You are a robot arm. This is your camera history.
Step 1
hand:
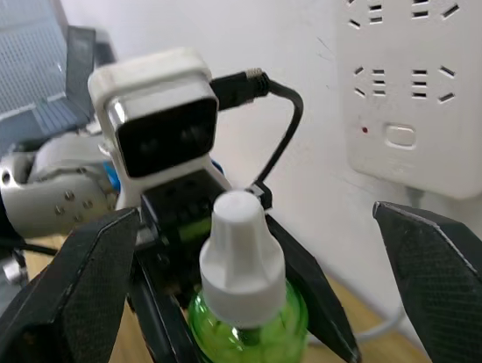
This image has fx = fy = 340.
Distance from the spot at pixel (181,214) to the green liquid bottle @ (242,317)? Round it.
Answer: approx. 6 centimeters
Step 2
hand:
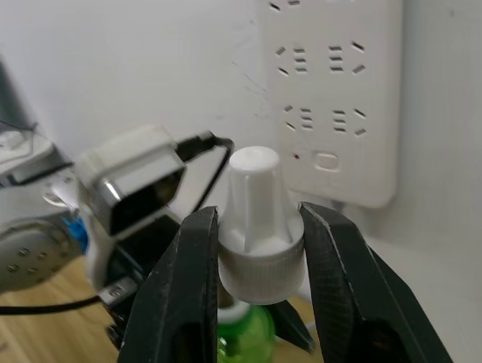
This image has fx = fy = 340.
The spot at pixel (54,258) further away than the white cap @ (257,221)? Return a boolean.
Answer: true
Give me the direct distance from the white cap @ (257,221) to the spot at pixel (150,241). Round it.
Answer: approx. 12 centimeters
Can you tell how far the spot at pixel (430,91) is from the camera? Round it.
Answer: approx. 21 centimeters
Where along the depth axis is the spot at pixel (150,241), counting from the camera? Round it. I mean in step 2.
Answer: approx. 19 centimeters
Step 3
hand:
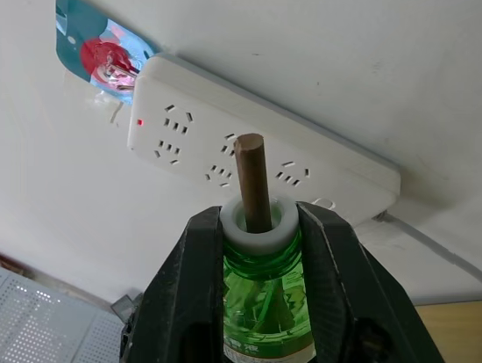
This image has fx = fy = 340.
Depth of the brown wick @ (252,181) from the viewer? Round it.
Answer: approx. 8 centimeters
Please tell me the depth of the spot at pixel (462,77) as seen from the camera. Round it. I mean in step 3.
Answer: approx. 18 centimeters
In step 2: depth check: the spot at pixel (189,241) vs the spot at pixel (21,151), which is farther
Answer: the spot at pixel (21,151)
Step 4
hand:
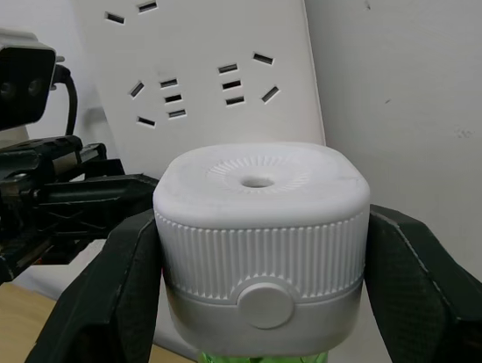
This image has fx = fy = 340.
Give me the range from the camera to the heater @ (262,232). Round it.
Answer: approx. 8 centimeters
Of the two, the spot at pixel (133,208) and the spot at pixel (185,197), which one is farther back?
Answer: the spot at pixel (133,208)
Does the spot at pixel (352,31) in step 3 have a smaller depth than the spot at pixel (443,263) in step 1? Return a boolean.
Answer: false
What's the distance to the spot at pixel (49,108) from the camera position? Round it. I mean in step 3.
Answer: approx. 32 centimeters
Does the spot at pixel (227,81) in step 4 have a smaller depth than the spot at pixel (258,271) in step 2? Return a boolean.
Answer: false
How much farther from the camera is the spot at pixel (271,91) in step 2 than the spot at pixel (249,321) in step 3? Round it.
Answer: 16 centimeters
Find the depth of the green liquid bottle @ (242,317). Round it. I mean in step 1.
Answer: approx. 10 centimeters
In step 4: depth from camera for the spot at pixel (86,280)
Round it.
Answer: approx. 7 centimeters
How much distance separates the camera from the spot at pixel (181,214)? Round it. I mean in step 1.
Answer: approx. 15 centimeters
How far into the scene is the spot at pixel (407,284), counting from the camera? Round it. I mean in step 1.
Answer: approx. 9 centimeters
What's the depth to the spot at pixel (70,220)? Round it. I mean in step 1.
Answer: approx. 22 centimeters
